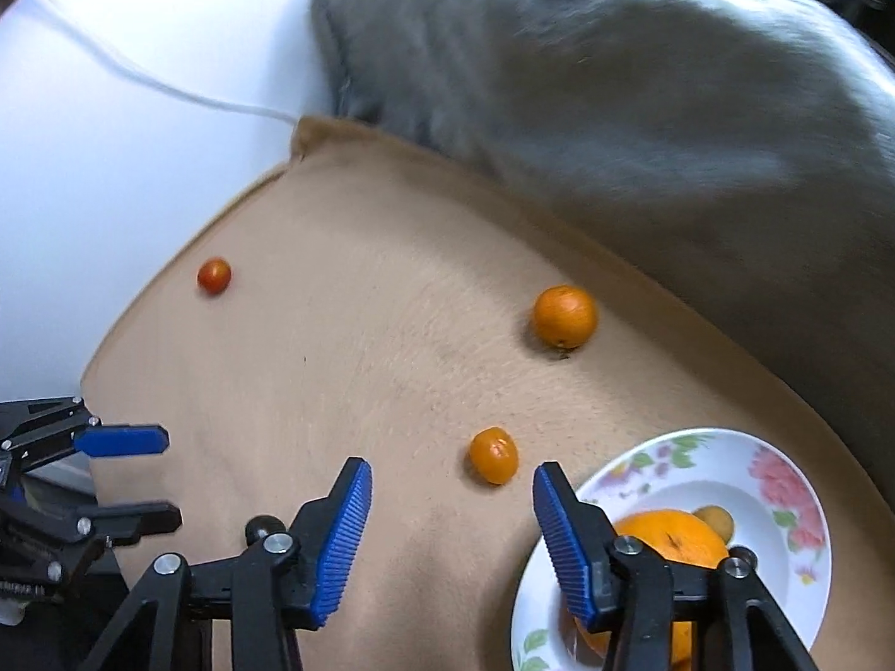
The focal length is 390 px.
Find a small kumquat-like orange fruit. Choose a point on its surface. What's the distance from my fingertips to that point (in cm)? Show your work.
Where the fingertips would meet: at (451, 477), depth ≈ 12.9 cm
Small kumquat-like orange fruit: at (494, 455), depth ≈ 18.6 cm
Forward = object depth - fingertip depth = 18.6 - 12.9 = 5.7 cm
Right of the fingertips ≈ 2.1 cm
Down from the fingertips ≈ 0.5 cm
Total distance = √(forward² + right² + down²) = √(5.7² + 2.1² + 0.5²) = 6.1 cm
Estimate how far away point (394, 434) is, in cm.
22.0
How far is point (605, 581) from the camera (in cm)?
6.7
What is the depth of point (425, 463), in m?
0.210
